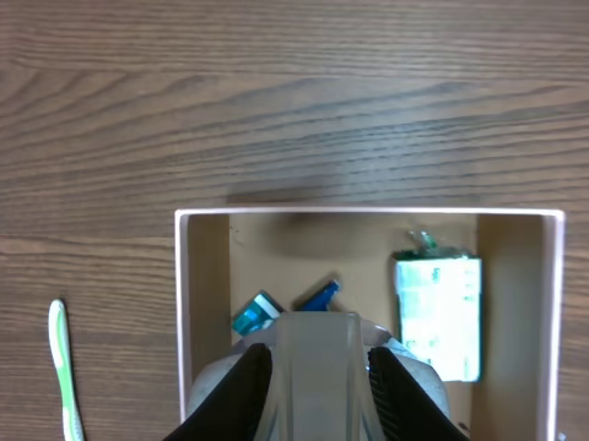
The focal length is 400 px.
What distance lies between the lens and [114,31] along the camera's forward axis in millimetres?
293

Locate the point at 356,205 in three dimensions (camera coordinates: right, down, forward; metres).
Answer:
(0.046, -0.011, 0.291)

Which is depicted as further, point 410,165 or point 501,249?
point 410,165

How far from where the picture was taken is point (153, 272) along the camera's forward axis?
0.303m

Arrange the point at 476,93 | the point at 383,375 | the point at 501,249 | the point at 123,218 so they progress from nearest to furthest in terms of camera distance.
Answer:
1. the point at 383,375
2. the point at 501,249
3. the point at 476,93
4. the point at 123,218

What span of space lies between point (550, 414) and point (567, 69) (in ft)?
0.767

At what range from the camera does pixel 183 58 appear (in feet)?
0.954

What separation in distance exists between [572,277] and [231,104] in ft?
0.930

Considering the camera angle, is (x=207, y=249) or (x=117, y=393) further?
(x=117, y=393)

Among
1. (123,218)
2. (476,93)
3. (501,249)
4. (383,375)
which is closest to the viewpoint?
(383,375)

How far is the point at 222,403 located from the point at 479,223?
26.2 centimetres

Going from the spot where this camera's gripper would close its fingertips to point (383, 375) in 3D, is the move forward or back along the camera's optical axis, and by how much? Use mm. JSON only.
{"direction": "back", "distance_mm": 18}

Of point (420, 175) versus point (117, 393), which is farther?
point (117, 393)

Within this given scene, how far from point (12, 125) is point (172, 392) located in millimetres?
229

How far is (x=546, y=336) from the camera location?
18.7 centimetres

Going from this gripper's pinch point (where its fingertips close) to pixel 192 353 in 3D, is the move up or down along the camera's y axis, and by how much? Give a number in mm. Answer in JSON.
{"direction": "down", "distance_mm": 34}

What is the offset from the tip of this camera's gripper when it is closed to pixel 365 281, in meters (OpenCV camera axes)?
(0.046, 0.011, 0.196)

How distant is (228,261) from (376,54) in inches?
7.20

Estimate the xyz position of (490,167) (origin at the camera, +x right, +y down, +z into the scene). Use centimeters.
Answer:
(14.3, -3.9, 28.1)

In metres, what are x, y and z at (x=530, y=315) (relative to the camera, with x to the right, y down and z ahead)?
(0.124, 0.050, 0.199)

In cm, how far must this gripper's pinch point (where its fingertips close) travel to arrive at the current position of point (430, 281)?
18.5

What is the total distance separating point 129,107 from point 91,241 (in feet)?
0.337

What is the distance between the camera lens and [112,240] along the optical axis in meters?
0.304

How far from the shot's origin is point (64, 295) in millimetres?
309

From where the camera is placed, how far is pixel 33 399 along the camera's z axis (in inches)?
12.46

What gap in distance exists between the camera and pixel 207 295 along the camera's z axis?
0.773 ft

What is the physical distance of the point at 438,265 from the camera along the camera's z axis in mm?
259
